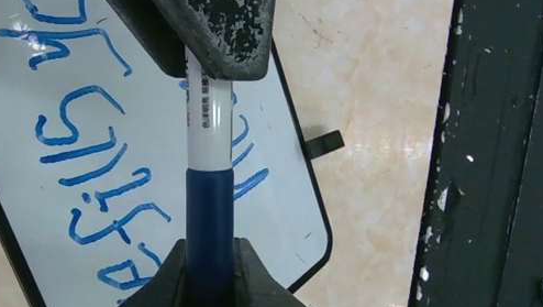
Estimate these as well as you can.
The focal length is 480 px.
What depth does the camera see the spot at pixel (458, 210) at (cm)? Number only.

38.0

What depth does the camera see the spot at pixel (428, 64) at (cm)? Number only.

36.6

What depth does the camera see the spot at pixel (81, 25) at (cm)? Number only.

22.2

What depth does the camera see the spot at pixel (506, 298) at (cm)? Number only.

38.7

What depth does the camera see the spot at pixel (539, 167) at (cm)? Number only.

37.6

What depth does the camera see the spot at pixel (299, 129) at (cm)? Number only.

33.8

